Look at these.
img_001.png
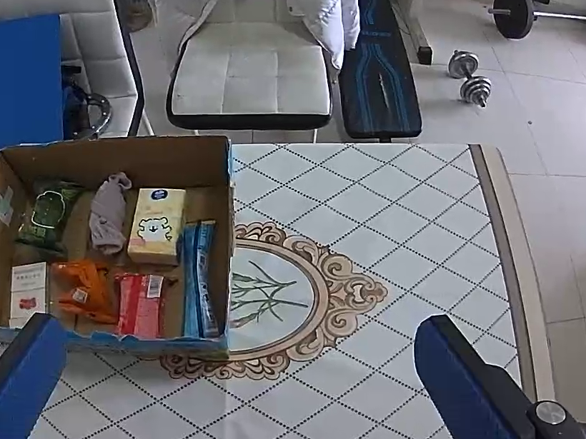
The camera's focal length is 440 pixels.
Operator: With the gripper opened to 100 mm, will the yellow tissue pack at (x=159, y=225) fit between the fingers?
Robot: yes
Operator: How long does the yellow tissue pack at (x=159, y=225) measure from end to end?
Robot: 100 mm
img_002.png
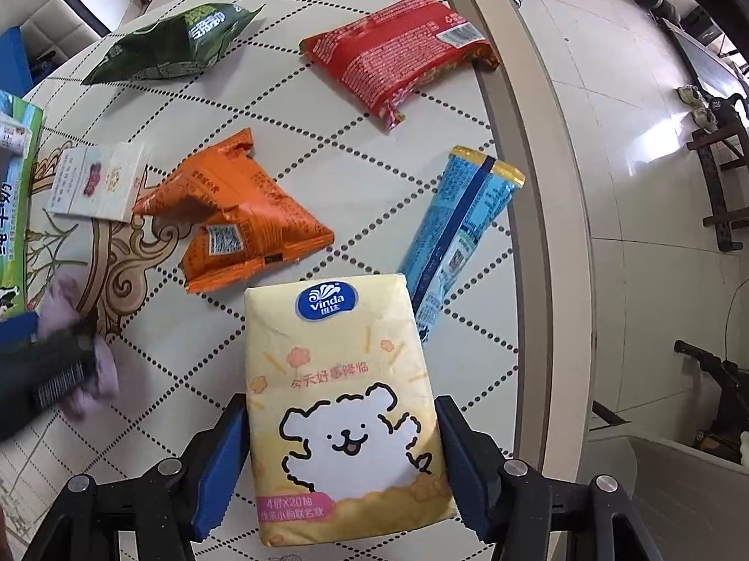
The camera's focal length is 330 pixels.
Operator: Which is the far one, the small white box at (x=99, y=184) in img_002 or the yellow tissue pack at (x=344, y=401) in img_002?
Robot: the small white box
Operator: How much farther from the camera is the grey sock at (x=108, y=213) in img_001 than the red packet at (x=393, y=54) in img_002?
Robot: 437 mm
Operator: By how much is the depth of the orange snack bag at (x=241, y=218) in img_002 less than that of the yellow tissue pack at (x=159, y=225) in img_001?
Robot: 414 mm
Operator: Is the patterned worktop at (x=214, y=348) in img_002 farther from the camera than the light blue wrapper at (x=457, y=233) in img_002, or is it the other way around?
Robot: the patterned worktop
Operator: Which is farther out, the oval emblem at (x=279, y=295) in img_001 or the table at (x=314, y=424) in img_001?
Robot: the oval emblem
